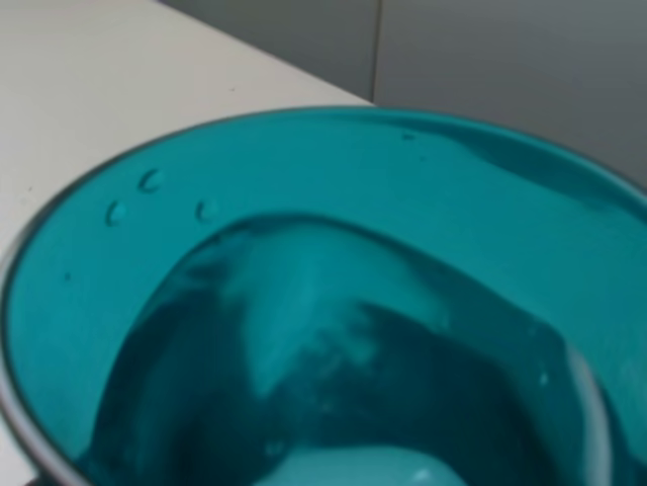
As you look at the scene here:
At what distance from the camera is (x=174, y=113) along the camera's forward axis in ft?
1.041

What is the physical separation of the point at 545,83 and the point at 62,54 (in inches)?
11.66

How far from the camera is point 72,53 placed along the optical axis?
1.230 feet

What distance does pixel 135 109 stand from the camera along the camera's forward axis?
32.1 cm

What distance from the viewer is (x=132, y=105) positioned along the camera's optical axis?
1.062 feet

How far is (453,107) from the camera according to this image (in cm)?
44.2

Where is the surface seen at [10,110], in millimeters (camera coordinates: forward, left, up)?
(316, 160, 68)

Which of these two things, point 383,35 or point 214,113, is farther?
point 383,35

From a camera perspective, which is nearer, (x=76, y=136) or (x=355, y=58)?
(x=76, y=136)

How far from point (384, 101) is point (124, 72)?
205 millimetres

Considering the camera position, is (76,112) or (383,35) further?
(383,35)

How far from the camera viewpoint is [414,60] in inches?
17.52

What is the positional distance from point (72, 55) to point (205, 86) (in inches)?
3.66

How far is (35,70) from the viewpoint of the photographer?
1.164 feet

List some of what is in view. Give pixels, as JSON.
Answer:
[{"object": "cup", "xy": [304, 254]}]

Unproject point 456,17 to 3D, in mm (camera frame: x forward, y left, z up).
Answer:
(408, -86, 149)

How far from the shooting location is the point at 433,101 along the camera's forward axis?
1.481 ft

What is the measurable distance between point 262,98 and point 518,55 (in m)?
0.172
